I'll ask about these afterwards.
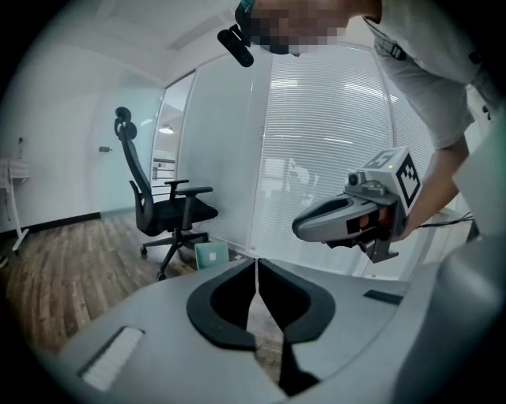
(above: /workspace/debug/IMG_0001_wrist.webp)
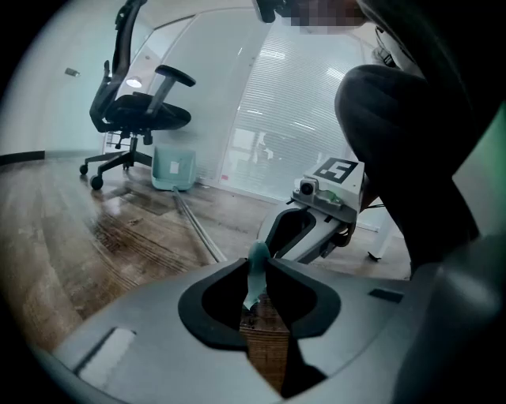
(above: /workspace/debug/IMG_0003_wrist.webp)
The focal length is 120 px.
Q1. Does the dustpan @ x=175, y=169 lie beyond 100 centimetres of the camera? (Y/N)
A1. N

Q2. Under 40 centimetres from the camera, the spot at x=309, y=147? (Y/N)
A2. N

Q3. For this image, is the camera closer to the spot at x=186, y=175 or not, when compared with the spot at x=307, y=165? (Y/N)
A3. Y

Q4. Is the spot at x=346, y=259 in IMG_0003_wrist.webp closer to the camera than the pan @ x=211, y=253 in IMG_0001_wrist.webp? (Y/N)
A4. Y

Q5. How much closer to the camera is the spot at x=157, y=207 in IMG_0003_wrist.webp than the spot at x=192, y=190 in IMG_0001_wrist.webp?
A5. 33.0 centimetres

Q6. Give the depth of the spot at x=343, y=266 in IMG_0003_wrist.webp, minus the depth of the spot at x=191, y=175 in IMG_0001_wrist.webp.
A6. -99.5 centimetres

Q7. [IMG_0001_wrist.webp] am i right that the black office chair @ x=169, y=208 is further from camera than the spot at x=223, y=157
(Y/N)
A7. N

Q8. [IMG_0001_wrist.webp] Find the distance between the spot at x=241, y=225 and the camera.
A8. 111.5 centimetres

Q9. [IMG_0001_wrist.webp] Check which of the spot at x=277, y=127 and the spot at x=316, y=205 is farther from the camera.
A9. the spot at x=277, y=127

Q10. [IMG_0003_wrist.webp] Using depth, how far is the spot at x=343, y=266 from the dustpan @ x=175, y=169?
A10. 86.4 centimetres

